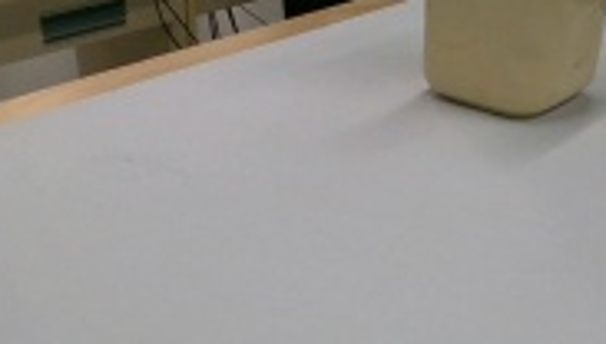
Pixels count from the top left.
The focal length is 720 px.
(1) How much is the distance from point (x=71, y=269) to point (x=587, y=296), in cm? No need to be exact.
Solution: 20cm
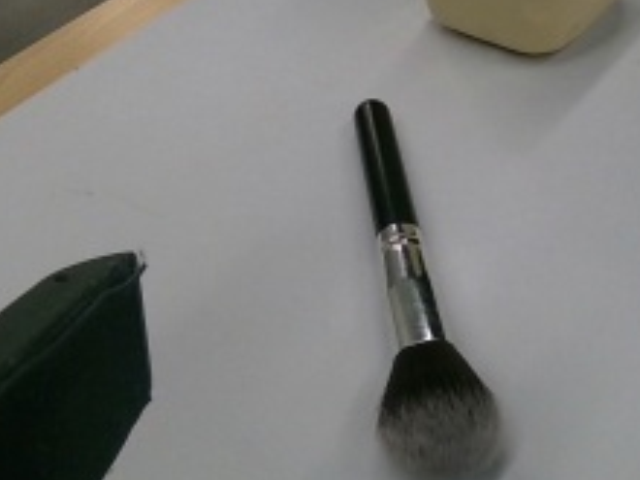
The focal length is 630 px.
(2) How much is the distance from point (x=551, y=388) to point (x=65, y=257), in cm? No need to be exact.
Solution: 20cm
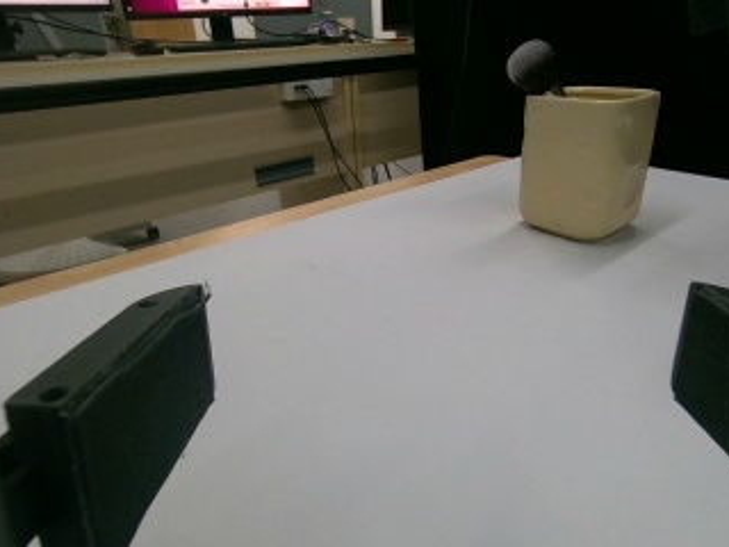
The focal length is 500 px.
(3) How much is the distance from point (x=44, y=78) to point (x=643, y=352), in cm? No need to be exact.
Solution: 121cm
